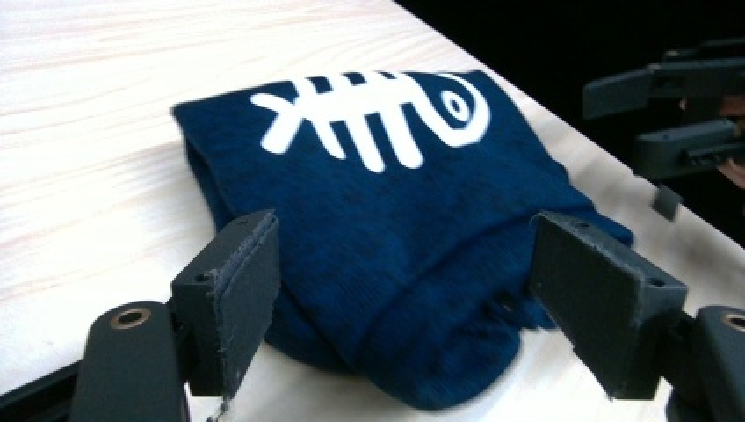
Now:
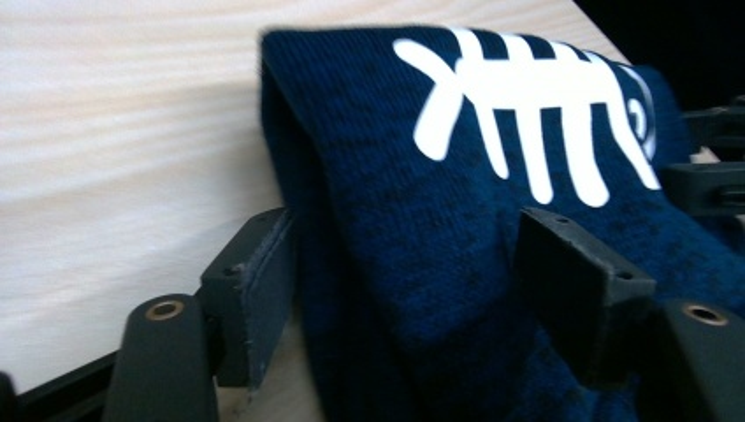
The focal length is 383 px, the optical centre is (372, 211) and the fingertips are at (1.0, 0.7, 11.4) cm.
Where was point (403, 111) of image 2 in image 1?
[255, 131]
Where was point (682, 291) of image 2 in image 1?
[470, 209]
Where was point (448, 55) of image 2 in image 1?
[289, 96]
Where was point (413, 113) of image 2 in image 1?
[262, 131]
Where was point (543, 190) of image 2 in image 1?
[376, 164]
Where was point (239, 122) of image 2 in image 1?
[177, 164]
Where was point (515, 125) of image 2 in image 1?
[346, 128]
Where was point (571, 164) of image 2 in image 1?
[394, 144]
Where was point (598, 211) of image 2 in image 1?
[418, 171]
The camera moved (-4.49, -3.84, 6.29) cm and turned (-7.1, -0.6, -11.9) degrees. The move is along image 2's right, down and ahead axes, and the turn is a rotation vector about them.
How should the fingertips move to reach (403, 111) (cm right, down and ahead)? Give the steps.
Match in image 1: (255, 131)
Lens distortion: small
Corrected for the turn = (255, 131) rotated by (7.1, 0.6, 11.9) degrees = (280, 57)
Disparity in x = 280 − 403 = -123 px
Pixels from centre = 280 − 372 = -92 px
Depth = (focal length × move right − pixels from centre × move ahead) / disparity = (383 × (-4.49) − (-92) × 6.29) / (-123) = (-1719.67 − (-578.68)) / (-123) = -1140.99 / (-123) = 9.3 cm
Right of the camera = (x − centre x) × depth / focal length = (403 − 372) × 9.3 / 383 = 0.8 cm
Down from the camera = (y − centre y) × depth / focal length = (111 − 211) × 9.3 / 383 = -2.4 cm
From the fingertips = (right, down, depth) − fingertips = (0.8, -2.4, 9.3) − (1.0, 0.7, 11.4) = (-0.2, -3.1, -2.1) cm
Between the fingers? no
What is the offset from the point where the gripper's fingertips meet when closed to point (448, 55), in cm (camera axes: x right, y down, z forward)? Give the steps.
Match in image 1: (289, 96)
Lens distortion: small
Corrected for the turn = (289, 96) rotated by (7.1, 0.6, 11.9) degrees = (321, 27)
Disparity in x = 321 − 448 = -127 px
Pixels from centre = 321 − 372 = -51 px
Depth = (focal length × move right − pixels from centre × move ahead) / disparity = (383 × (-4.49) − (-51) × 6.29) / (-127) = (-1719.67 − (-320.79)) / (-127) = -1398.88 / (-127) = 11.0 cm
Right of the camera = (x − centre x) × depth / focal length = (448 − 372) × 11.0 / 383 = 2.2 cm
Down from the camera = (y − centre y) × depth / focal length = (55 − 211) × 11.0 / 383 = -4.5 cm
From the fingertips = (right, down, depth) − fingertips = (2.2, -4.5, 11.0) − (1.0, 0.7, 11.4) = (1.2, -5.2, -0.4) cm
Between the fingers? no
